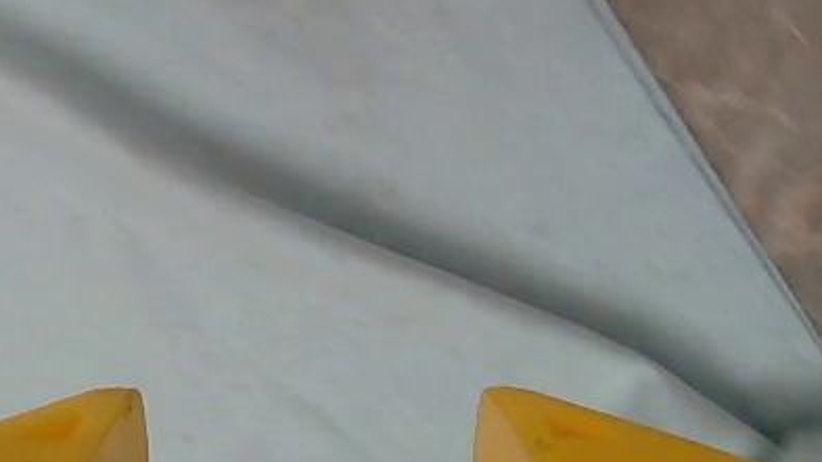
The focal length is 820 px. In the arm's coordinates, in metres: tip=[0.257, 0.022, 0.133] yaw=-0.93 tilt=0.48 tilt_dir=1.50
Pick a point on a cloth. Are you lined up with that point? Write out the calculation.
Cloth: at (49, 147)
Going straight down, the gripper lands at: (488, 193)
Error right in the picture ≈ -0.130 m
Error up in the picture ≈ 0.005 m
Picture right, in the arm's axes = (cos(yaw), sin(yaw)) = (cos(-0.93), sin(-0.93)) = (0.598, -0.802)
Picture up, in the arm's axes = (-sin(yaw), cos(yaw)) = (0.802, 0.598)
Move = error right × picture right + error up × picture up = -0.130 × (0.598, -0.802) + 0.005 × (0.802, 0.598) = (-0.074, 0.107) m
Target = tip + move = (0.257, 0.022) + (-0.074, 0.107) = (0.183, 0.129) m
Distance to move = √((-0.074)² + 0.107²) = 0.130 m
Lined up (within 0.02 m)? 0.130 ≥ 0.02, so no
